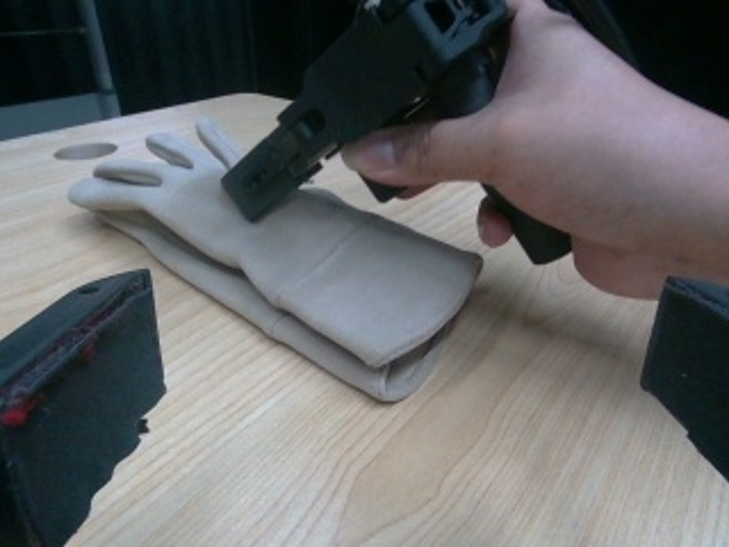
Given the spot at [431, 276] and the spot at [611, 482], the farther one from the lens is the spot at [431, 276].
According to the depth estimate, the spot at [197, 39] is 1.160 metres from the camera.
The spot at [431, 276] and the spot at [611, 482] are 0.094 metres apart.
